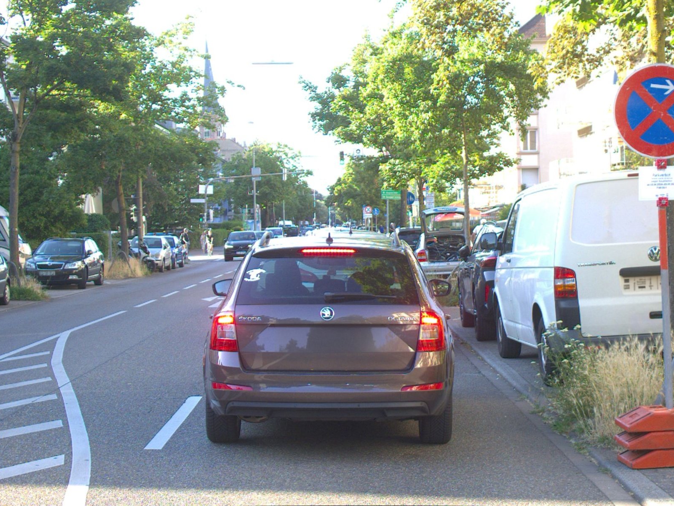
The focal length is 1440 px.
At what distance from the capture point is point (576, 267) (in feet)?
42.0

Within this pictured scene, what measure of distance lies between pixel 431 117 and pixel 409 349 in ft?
66.6

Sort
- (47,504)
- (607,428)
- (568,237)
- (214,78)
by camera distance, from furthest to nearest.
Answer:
(214,78), (568,237), (607,428), (47,504)

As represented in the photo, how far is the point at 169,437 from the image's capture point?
419 inches

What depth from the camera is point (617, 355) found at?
12.5 metres

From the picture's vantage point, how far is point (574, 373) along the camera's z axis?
1082cm

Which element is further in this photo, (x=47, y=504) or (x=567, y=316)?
(x=567, y=316)

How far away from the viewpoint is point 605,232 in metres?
12.8

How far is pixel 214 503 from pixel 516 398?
5.73 metres

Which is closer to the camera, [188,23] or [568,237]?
[568,237]

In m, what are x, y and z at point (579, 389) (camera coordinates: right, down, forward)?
(1.85, 1.03, 10.95)

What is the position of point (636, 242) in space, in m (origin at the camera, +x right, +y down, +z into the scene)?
(2.66, -0.09, 12.78)

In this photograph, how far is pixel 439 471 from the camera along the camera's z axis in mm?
9375

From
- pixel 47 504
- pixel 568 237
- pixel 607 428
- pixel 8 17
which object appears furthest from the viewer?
pixel 8 17

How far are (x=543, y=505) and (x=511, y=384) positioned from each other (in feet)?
21.4

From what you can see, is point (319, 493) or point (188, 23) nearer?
point (319, 493)

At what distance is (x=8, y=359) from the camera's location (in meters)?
17.7

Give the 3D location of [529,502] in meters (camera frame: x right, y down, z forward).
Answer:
(1.10, 1.42, 8.25)

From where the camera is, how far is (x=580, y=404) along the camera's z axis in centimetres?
1118

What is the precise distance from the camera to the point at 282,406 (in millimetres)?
9093

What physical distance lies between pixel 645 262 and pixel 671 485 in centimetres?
443

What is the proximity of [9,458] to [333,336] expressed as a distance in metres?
2.39

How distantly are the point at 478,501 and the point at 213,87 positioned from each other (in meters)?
45.7
